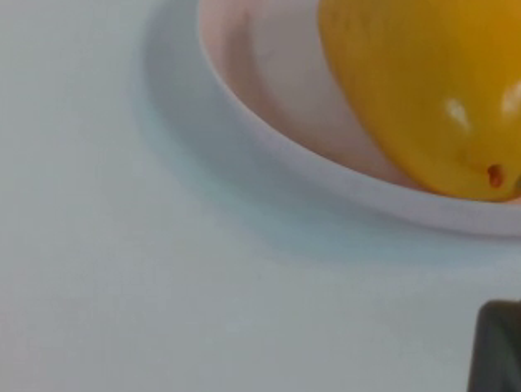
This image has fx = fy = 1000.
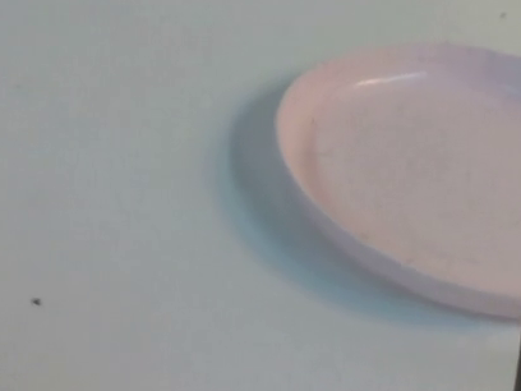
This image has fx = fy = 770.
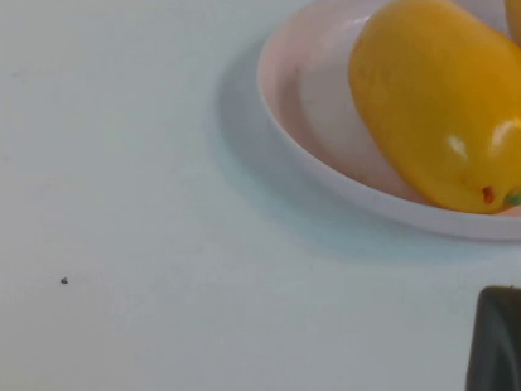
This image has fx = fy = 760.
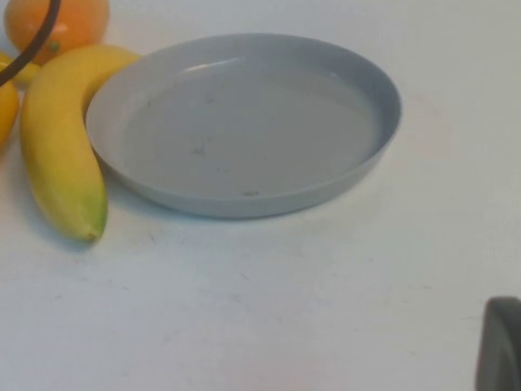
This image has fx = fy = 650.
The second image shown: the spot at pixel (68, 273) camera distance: 28.2 cm
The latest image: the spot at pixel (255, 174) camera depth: 34.2 cm
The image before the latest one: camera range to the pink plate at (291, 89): 35.1 cm
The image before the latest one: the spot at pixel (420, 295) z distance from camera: 27.1 cm
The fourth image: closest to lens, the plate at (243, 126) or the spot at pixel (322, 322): the spot at pixel (322, 322)
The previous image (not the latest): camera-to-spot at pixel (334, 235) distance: 29.2 cm
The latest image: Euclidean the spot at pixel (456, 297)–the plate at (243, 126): 15.8 cm
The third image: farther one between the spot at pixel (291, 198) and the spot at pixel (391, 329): the spot at pixel (291, 198)
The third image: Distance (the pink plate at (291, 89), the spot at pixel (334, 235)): 8.7 cm
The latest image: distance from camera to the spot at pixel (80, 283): 28.8 cm
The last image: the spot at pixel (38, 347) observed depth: 26.3 cm
